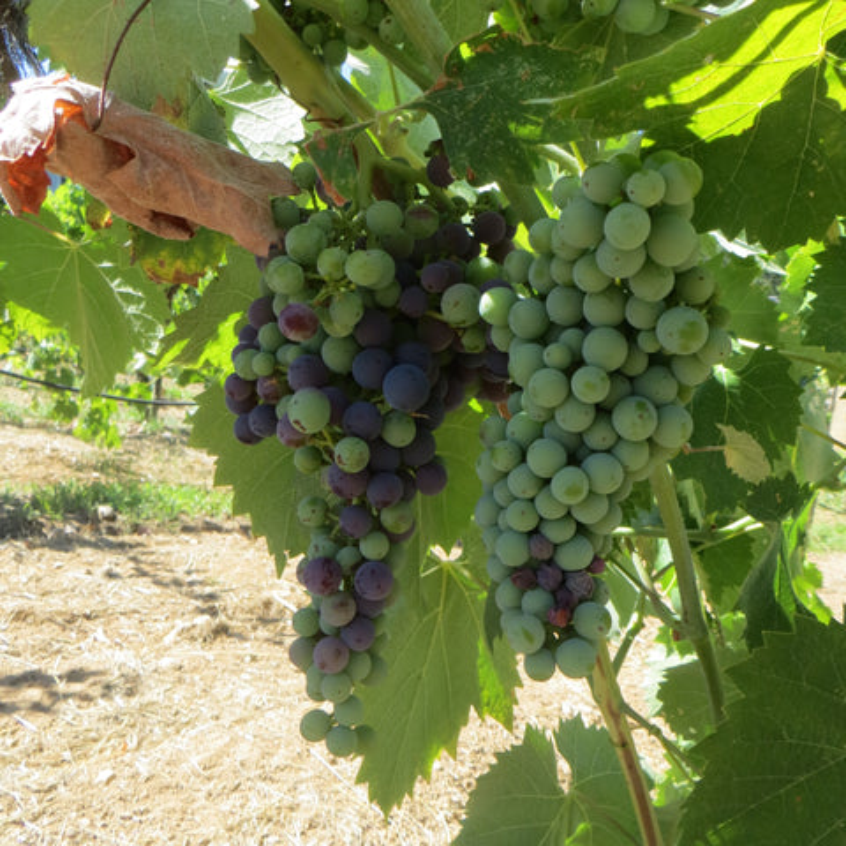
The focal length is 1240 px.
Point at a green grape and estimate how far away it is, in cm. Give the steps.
Pixel: (582, 222)
Endpoints: (577, 194), (586, 247)
Size in the image = sqrt((586 - 577)**2 + (247 - 194)**2) = 54 px
Actual size ~ 1.4 cm
Distance from the camera = focal length * actual size / size in the image = 1240 * 1.4 / 54 = 32.1 cm
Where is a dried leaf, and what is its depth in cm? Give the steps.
Pixel: (744, 455)
Endpoints: (721, 423), (762, 480)
Size in the image = sqrt((762 - 721)**2 + (480 - 423)**2) = 70 px
Actual size ~ 2.6 cm
Distance from the camera = focal length * actual size / size in the image = 1240 * 2.6 / 70 = 46.1 cm
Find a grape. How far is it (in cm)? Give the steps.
Pixel: (682, 330)
Endpoints: (656, 330), (707, 330)
Size in the image = 707 - 656 = 51 px
Actual size ~ 1.3 cm
Distance from the camera = focal length * actual size / size in the image = 1240 * 1.3 / 51 = 31.6 cm
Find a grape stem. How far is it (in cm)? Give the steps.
Pixel: (688, 586)
Endpoints: (660, 464), (719, 721)
Size in the image = sqrt((719 - 660)**2 + (721 - 464)**2) = 264 px
Actual size ~ 9.6 cm
Distance from the camera = focal length * actual size / size in the image = 1240 * 9.6 / 264 = 45.1 cm
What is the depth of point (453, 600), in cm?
62.2
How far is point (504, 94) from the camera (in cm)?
38.6
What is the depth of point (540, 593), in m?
0.33
